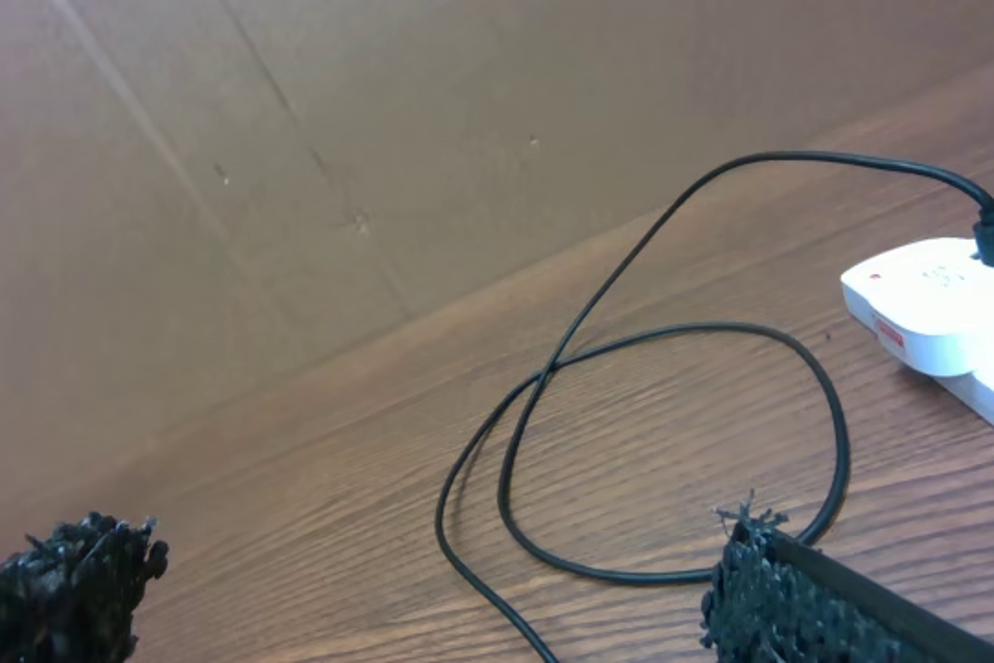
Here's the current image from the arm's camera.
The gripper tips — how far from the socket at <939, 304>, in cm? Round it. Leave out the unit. 27
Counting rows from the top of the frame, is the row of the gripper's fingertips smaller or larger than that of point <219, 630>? smaller
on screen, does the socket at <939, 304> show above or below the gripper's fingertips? above
